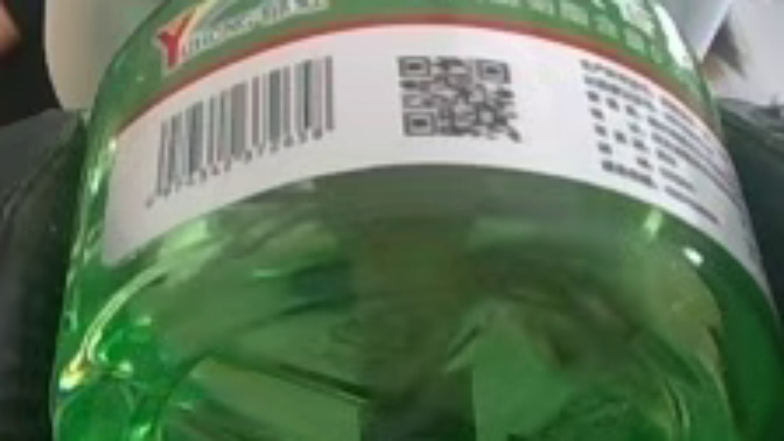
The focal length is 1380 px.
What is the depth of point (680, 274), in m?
0.07
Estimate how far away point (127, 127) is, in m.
0.08
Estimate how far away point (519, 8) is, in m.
0.08
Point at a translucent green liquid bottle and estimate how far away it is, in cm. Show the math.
Position in the image: (414, 306)
Edge pixels: (71, 260), (757, 260)
Apparent span = 757 − 71 = 686 px
True span ≈ 3.8 cm
Depth = focal length × true span / apparent span = 1380 × 3.8 / 686 = 7.6 cm
